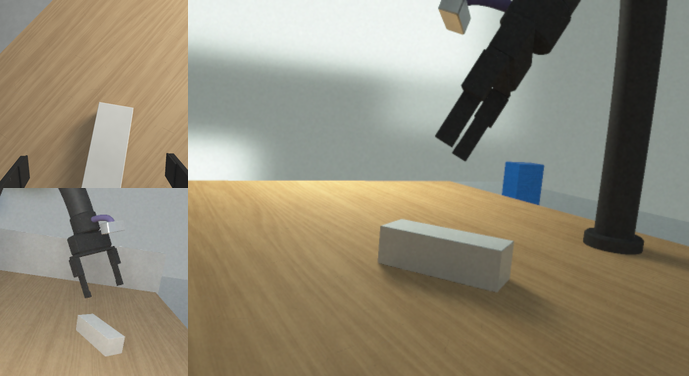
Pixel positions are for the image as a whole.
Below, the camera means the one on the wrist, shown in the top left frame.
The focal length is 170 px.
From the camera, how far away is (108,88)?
0.29 meters

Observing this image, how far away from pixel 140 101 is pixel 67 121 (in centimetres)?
13.0

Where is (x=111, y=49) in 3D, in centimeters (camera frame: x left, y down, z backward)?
(-3.2, -8.5, -31.3)

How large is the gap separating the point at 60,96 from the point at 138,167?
0.581ft

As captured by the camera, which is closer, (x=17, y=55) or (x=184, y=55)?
(x=184, y=55)

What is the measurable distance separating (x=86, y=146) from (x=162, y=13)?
0.910 feet

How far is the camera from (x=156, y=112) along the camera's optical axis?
267 millimetres

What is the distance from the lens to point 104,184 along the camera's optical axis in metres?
0.21

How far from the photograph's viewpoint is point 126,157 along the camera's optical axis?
0.26 m

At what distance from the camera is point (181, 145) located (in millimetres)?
248

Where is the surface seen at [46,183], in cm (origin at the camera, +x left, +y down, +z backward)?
(7.7, 14.7, -27.4)

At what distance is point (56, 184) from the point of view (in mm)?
271

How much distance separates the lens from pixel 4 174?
0.29m

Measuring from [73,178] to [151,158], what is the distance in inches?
5.02

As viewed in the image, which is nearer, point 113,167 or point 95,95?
point 113,167

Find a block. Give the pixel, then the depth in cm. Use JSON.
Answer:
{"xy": [108, 147], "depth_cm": 22.6}

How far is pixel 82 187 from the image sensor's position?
0.719 feet
